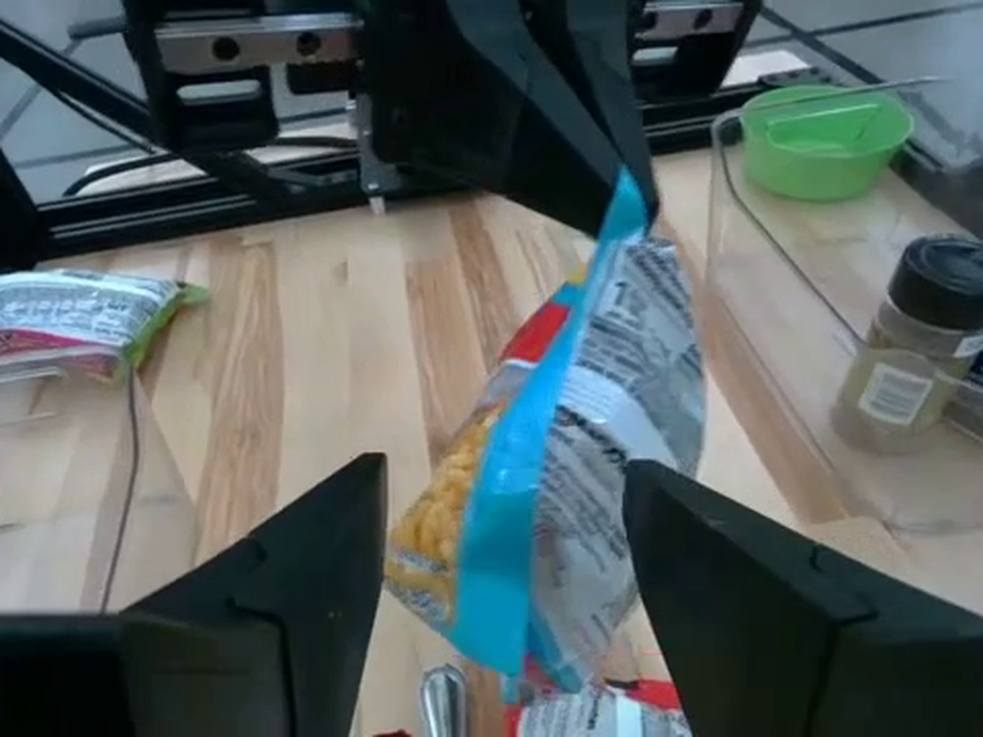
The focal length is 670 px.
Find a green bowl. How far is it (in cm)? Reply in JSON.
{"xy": [826, 136], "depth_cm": 48.7}
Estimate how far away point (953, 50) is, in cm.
270.9
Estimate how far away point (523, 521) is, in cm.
11.5
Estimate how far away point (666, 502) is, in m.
0.087
